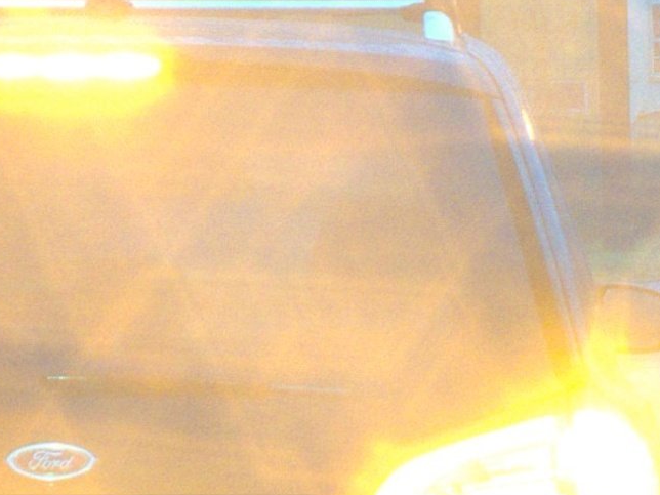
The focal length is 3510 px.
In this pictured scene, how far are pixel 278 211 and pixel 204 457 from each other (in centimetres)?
35

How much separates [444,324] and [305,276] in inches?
7.9

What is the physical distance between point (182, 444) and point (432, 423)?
0.34 metres

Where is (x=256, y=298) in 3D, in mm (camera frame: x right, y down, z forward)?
(-99, 69, 4757)

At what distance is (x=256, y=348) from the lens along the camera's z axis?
478cm

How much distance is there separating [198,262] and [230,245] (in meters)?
0.06

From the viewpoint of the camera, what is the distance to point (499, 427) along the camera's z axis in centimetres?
474

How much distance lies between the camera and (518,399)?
4.75 metres

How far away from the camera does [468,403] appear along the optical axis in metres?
4.77

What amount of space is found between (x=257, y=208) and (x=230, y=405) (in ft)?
0.88

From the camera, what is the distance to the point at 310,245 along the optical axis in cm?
477

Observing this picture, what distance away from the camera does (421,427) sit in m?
4.69

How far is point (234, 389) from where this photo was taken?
15.6 ft

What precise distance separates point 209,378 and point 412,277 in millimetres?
308

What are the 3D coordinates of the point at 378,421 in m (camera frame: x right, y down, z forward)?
(0.06, 0.23, 4.70)

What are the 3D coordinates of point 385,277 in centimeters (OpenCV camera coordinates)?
(8, 4, 476)

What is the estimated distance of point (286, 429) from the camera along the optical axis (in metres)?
4.79

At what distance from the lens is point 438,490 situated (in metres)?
4.79
